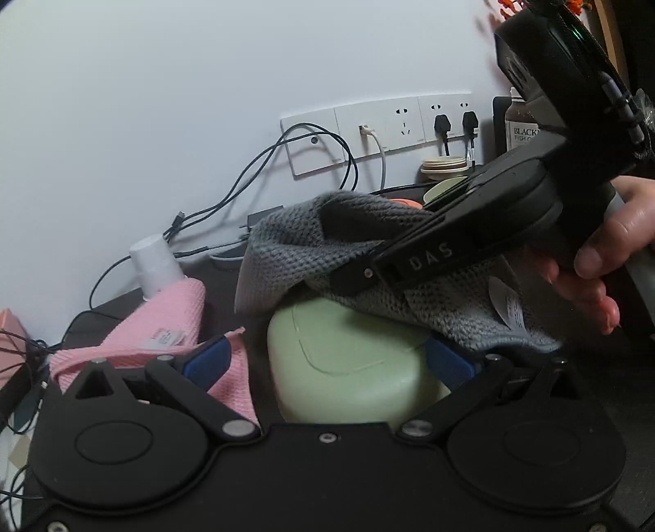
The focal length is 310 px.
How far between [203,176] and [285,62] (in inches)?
8.18

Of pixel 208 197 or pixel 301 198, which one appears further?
pixel 301 198

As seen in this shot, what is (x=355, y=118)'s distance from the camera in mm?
443

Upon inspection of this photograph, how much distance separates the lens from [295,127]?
0.41 m

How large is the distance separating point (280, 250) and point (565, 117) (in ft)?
0.49

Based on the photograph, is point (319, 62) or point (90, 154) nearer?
point (90, 154)

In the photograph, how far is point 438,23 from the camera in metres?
0.43

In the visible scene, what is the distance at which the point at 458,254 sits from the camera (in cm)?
10.1

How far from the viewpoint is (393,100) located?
0.46m

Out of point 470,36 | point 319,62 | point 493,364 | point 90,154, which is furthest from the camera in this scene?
point 470,36

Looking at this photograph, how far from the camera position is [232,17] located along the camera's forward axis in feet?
1.03

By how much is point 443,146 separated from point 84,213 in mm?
620

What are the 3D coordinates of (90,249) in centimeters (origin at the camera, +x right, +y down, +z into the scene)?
(-35.2, -2.6, 34.9)

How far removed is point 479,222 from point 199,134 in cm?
39.7

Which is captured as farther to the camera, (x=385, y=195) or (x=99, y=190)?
(x=385, y=195)

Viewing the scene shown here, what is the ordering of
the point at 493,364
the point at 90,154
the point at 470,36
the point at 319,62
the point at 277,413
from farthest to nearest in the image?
the point at 470,36
the point at 319,62
the point at 90,154
the point at 277,413
the point at 493,364

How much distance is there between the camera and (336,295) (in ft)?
0.56

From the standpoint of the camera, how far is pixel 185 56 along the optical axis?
0.31 m

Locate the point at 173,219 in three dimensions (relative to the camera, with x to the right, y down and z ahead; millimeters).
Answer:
(-222, -68, 394)

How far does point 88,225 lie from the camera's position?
33.9cm

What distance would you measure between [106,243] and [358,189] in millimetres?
408

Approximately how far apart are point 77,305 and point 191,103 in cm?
35.4

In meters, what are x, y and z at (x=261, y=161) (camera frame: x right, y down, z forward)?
(-0.097, -0.152, 0.417)
